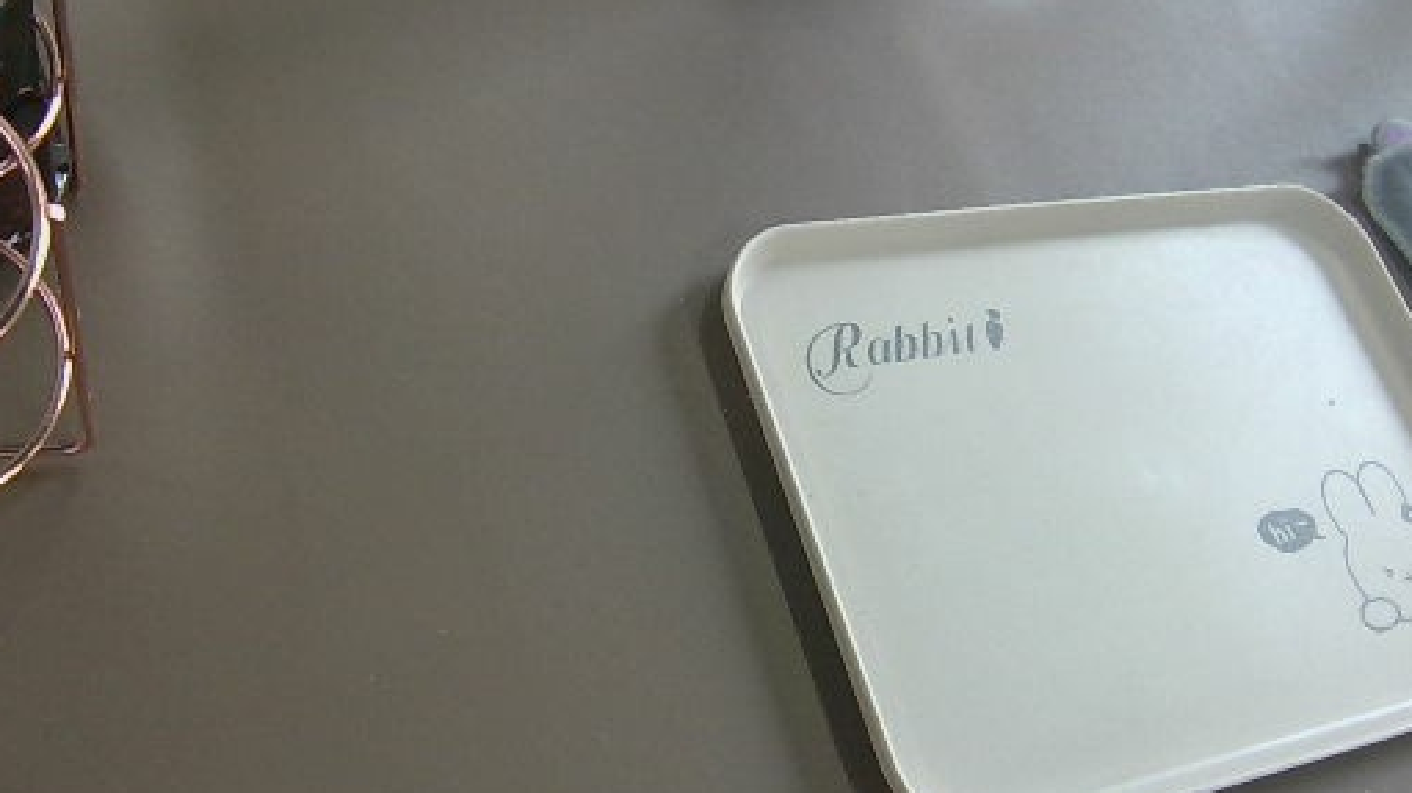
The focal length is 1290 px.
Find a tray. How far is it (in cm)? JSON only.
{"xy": [1103, 446], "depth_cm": 47.0}
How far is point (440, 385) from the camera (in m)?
0.409
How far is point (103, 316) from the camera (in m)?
0.388
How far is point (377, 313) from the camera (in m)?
0.413
